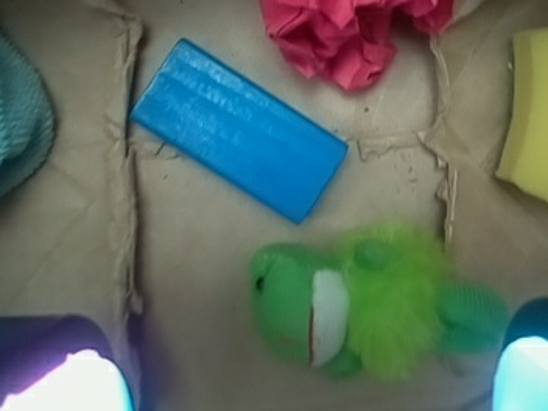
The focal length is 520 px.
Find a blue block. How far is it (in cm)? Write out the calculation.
Location: (198, 105)
Edge pixels: (154, 76), (324, 186)
Size in the image = √((324 - 154)² + (186 - 76)²) = 202 px
True size ≈ 6.2 cm
Depth = focal length × true size / size in the image = 520 × 6.2 / 202 = 16.0 cm
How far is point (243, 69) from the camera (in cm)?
17.5
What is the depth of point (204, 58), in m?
0.159
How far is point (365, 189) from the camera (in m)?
0.176
